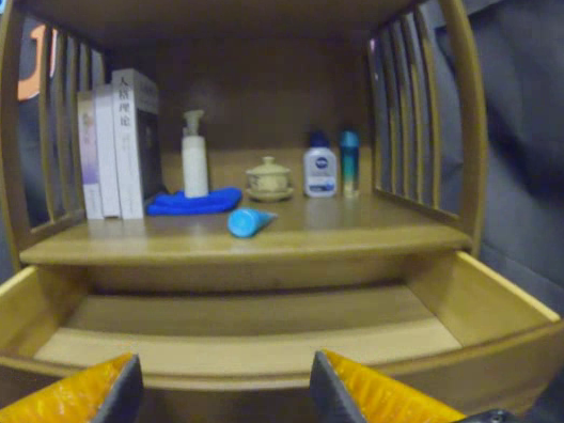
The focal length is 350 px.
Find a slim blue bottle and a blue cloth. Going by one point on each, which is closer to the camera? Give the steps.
Slim blue bottle: pixel (349, 160), depth ≈ 61.6 cm
Blue cloth: pixel (194, 203), depth ≈ 54.3 cm
Compare the depths: 54.3 < 61.6
Answer: blue cloth
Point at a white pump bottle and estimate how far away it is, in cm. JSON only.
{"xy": [193, 154], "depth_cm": 59.7}
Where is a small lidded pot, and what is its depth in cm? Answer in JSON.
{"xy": [269, 178], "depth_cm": 58.4}
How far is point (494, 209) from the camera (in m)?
0.686
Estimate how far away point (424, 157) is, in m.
0.470
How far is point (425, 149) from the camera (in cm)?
46.0
